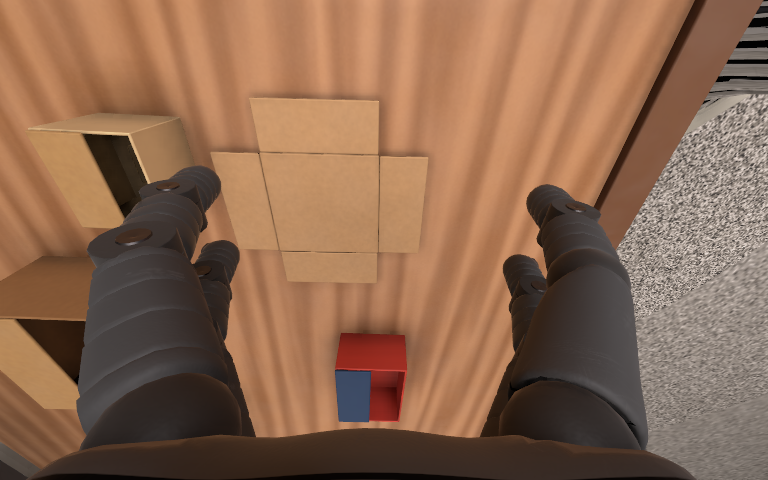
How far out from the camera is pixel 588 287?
64 mm

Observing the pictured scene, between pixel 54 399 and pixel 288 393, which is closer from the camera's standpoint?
pixel 54 399

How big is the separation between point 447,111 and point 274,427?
621mm

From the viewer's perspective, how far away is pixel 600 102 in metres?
0.243

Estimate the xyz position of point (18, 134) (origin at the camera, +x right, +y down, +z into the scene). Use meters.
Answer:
(-0.330, -0.095, 0.261)

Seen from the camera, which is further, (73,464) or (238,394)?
(238,394)

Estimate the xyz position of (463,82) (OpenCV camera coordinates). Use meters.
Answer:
(0.065, -0.128, 0.236)

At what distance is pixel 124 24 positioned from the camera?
0.712ft

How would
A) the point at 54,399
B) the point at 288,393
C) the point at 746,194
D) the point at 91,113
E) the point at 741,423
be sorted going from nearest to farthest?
the point at 91,113
the point at 54,399
the point at 288,393
the point at 746,194
the point at 741,423

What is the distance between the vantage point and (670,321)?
161.5 centimetres

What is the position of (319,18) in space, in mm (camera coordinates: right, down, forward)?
(-48, -164, 214)

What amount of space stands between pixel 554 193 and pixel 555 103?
17.8 cm

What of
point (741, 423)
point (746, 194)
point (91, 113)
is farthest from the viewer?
point (741, 423)

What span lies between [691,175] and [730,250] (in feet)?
1.749

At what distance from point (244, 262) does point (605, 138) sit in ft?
1.274

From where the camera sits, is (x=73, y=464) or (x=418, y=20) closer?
(x=73, y=464)

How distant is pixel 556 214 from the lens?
0.336 feet

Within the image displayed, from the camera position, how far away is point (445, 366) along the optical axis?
446 mm

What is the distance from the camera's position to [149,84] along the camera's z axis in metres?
0.239

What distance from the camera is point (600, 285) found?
65 mm

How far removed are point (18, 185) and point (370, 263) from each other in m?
0.360

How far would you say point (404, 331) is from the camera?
0.403m

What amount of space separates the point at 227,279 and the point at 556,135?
0.922ft
